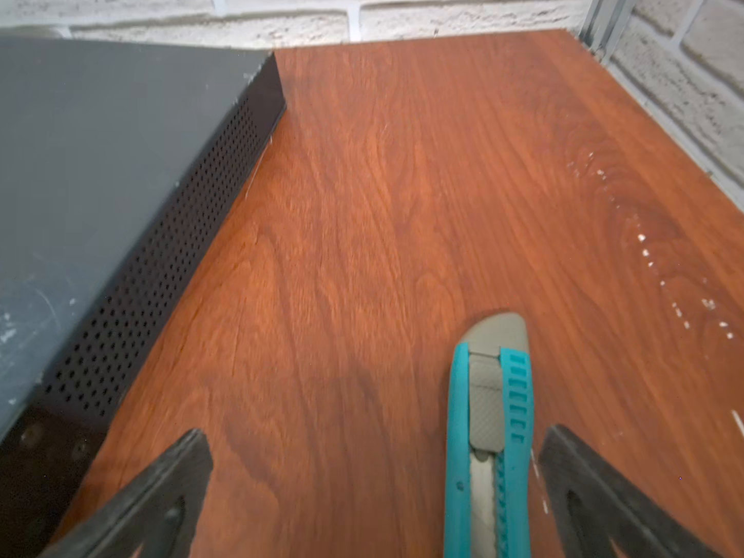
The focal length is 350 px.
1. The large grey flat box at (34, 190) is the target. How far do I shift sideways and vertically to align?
Left: 17.8 centimeters and up: 3.7 centimeters.
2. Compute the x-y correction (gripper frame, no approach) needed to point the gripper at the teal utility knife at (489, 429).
Right: 4.1 centimeters and down: 3.2 centimeters.
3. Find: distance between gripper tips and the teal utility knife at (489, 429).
6.1 centimeters.
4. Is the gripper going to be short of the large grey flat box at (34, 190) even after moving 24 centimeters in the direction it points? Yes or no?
No.
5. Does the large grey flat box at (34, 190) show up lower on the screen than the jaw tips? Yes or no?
No.
